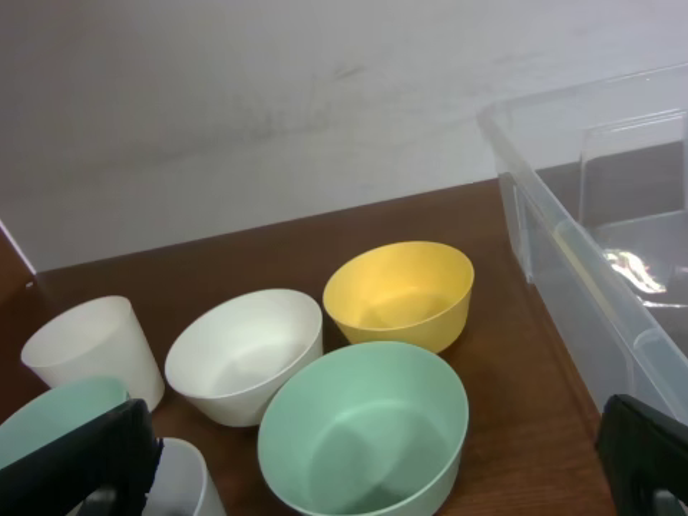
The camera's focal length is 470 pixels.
<question>Suppose the image is mirrored across its horizontal midline. Is the container at pixel (x=670, y=164) then left or right of centre?</question>
<answer>right</answer>
<question>If this image were spun half a turn, would the gripper appear right of the round white cup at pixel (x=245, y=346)?</question>
<answer>no</answer>
